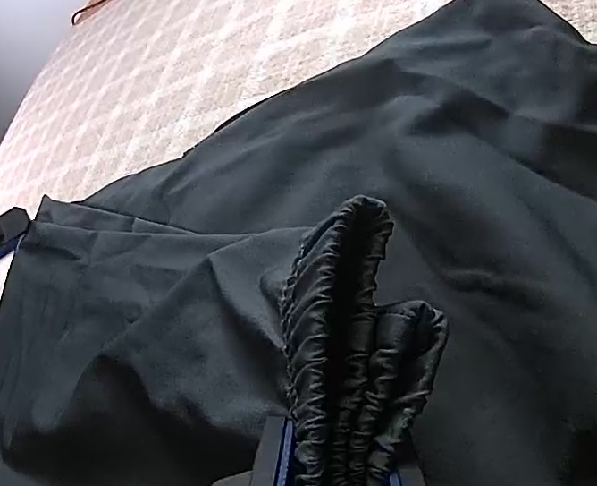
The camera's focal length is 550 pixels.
[request] Tell me the distance from the viewpoint to the spot at (216, 165). Use cm. A rough figure will do. Number only.
[reply] 24
[request] Give the depth of the spot at (239, 222) relative to the camera. Use cm. A rough figure will do. Number only.
[reply] 21
[request] For this image, determine the depth of the spot at (40, 128). Use cm. A rough figure will do. Number only.
[reply] 49
[request] the depth at the spot at (418, 118) (cm)? A rough figure will do. Number only.
[reply] 17
[request] How far away does the spot at (21, 66) sit from the point where this was shot (cm)? A rough figure will do. Number only.
[reply] 94
